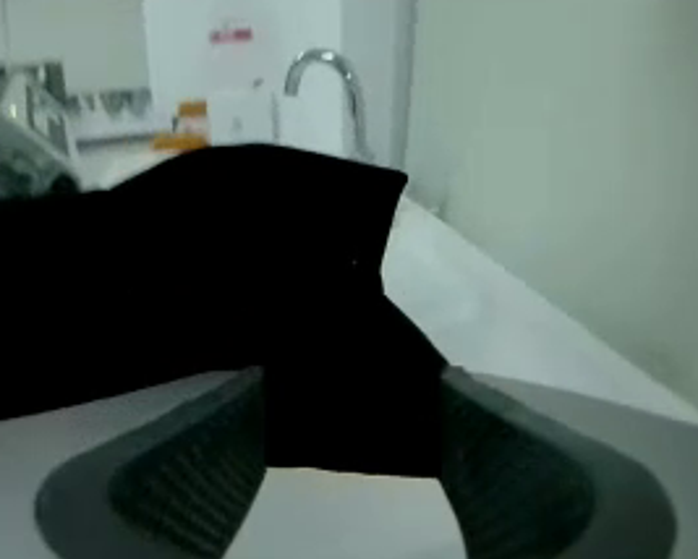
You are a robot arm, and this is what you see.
I need to know which of the point at 126,97 and the point at 450,95 is farther from the camera. Tell me briefly.
Probably the point at 126,97.
Is the point at 435,325 nearer to the point the photo was taken from than the point at 537,272?
yep
In this photo, does the point at 654,228 lie less than 0.7 meters from the point the shot was taken from?
yep
depth of the point at 620,325
Tell me briefly.
Estimated at 0.42 meters.
Please report the distance between the lens and the point at 545,510. Tell me briefly.
Somewhere near 0.06 meters.
